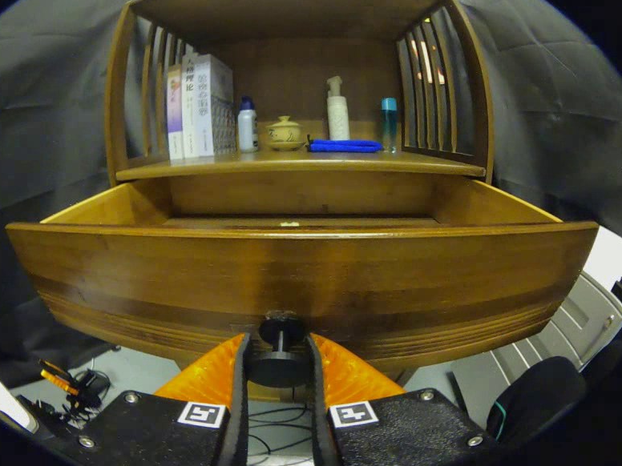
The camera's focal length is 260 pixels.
> Which is the closer of the two, the surface at (234, 108) or the surface at (188, 114)? Reply in plain English.
The surface at (188, 114), by the look of it.
> Okay, how far behind the surface at (339, 335) does the surface at (223, 208) sit? Reply in plain English.
Looks like 28.8cm.
> Who is nearer to the camera, the surface at (321, 279) or the surface at (365, 388)? Reply in plain English.
Pretty sure it's the surface at (365, 388).
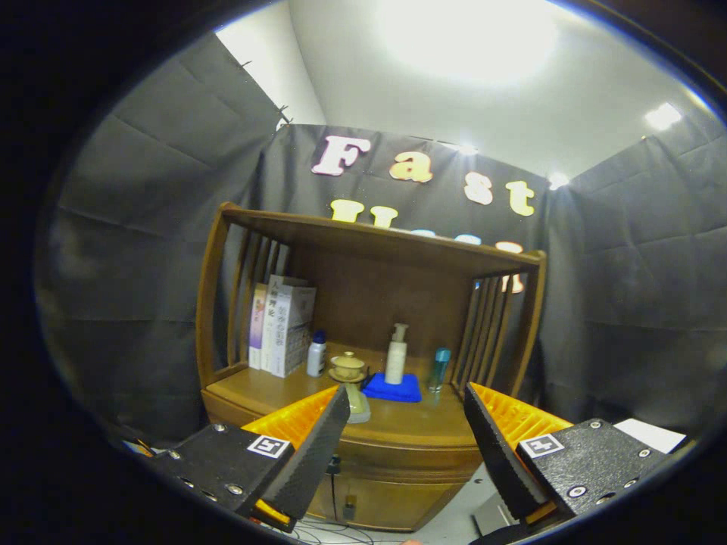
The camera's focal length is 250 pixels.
> Who is nearer to the camera, the surface at (404, 209) or the surface at (223, 417)? Reply in plain English.
Pretty sure it's the surface at (223, 417).
